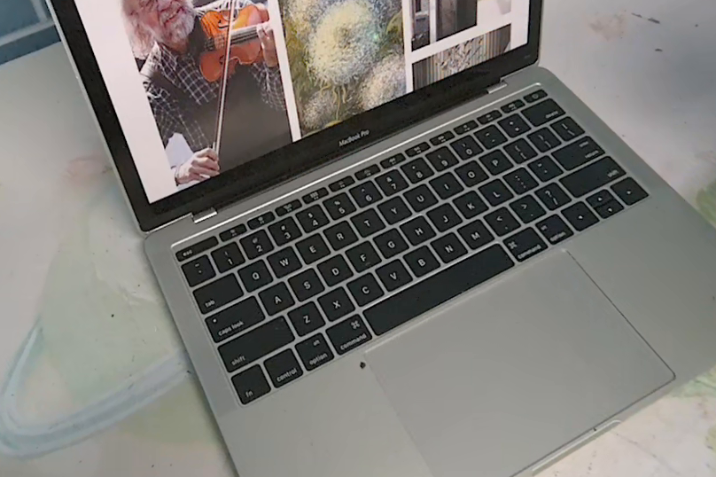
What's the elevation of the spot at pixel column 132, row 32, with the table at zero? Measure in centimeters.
11.4 centimetres

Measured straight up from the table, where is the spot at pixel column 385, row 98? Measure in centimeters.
3.2 centimetres

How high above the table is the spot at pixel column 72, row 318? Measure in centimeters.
0.0 centimetres

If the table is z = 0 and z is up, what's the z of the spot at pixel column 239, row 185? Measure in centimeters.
1.7 centimetres

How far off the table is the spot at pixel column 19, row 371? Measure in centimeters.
0.0 centimetres

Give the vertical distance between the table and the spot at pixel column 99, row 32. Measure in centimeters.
11.9 centimetres

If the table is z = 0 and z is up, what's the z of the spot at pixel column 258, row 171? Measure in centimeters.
2.0 centimetres

